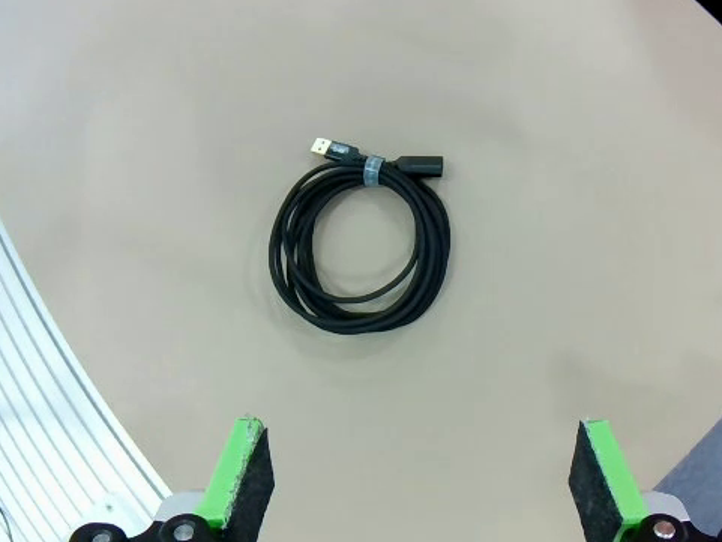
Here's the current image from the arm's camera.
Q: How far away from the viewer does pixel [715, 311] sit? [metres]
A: Roughly 0.342 metres
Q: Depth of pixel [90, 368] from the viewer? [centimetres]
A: Roughly 41.2 centimetres
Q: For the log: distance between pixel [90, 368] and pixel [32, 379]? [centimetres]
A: Roughly 25.9 centimetres
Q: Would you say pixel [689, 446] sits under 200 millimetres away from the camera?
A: Nope
